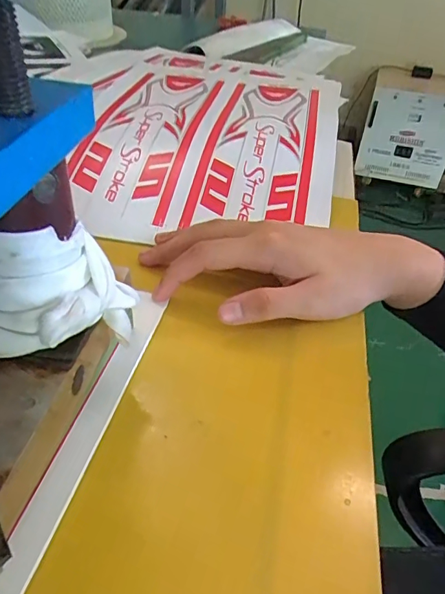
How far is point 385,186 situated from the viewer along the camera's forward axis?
2103 millimetres

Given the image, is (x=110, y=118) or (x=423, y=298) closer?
(x=423, y=298)

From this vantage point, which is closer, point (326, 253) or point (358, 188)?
point (326, 253)

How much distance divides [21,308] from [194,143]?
0.863 ft

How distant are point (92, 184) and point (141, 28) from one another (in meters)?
0.95

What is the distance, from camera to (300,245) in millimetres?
283

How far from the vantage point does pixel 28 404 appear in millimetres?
183

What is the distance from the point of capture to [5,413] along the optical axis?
0.18 m

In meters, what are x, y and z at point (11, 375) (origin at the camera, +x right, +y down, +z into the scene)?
(-0.088, 0.033, 0.194)

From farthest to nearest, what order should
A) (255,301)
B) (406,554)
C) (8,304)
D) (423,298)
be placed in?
(406,554), (423,298), (255,301), (8,304)

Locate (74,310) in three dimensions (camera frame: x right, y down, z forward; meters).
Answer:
(-0.059, 0.006, 0.186)

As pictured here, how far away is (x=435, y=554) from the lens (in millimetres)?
398

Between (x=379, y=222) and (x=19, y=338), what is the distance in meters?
1.93

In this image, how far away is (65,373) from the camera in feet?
0.65

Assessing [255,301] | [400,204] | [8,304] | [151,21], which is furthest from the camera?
[400,204]

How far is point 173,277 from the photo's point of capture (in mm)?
289

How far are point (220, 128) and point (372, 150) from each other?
1.79 metres

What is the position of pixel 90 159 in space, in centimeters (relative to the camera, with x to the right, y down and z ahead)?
(-11.2, -11.7, 39.3)

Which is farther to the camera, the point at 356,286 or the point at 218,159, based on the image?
the point at 218,159

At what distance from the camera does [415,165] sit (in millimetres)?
2062

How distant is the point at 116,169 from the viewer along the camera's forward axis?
1.265 ft

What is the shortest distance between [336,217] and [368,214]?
63.08 inches

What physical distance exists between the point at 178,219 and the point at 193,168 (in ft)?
0.17
